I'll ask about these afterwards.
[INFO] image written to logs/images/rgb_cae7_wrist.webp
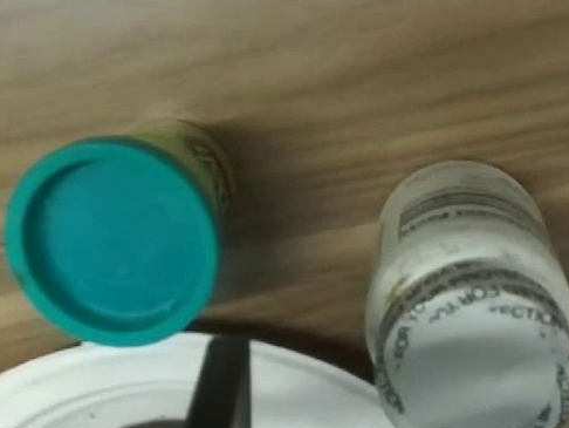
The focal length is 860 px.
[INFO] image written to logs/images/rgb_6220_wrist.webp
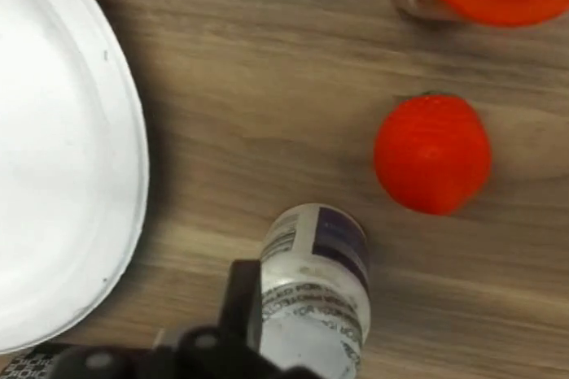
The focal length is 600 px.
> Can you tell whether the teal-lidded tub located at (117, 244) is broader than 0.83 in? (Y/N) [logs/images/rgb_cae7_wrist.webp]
Y
